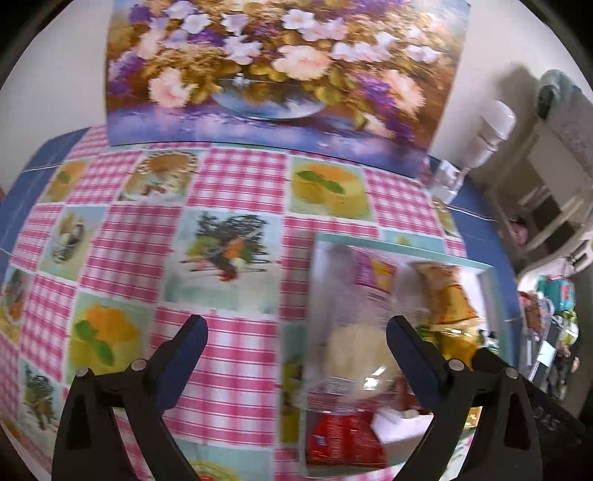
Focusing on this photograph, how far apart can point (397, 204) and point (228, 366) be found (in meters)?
0.309

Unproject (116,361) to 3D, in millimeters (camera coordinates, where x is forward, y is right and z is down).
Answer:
(153, -177, 106)

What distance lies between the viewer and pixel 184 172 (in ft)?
0.917

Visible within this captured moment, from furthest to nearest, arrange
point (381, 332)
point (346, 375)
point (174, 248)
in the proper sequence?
point (174, 248) → point (381, 332) → point (346, 375)

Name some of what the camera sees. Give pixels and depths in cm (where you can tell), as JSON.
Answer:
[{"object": "clear wrapper", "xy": [355, 351]}, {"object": "pink checked cloth", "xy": [237, 177], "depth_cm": 28.8}, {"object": "tray", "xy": [493, 296]}]

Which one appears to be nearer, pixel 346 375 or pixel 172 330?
pixel 346 375

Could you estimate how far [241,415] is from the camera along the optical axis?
15.8cm

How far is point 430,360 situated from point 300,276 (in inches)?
6.77

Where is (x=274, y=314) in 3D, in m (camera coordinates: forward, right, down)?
(0.210, -0.020, 0.057)

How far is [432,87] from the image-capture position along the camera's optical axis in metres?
0.237

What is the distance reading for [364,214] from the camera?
0.955 feet

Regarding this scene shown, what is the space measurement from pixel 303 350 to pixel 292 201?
0.178 m

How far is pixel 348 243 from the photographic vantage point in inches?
9.31

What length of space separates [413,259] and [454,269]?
5.6 centimetres

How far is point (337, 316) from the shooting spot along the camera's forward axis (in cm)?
19.1

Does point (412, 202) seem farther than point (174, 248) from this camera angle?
Yes

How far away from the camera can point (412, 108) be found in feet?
0.883

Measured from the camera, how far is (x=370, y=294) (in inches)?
7.48
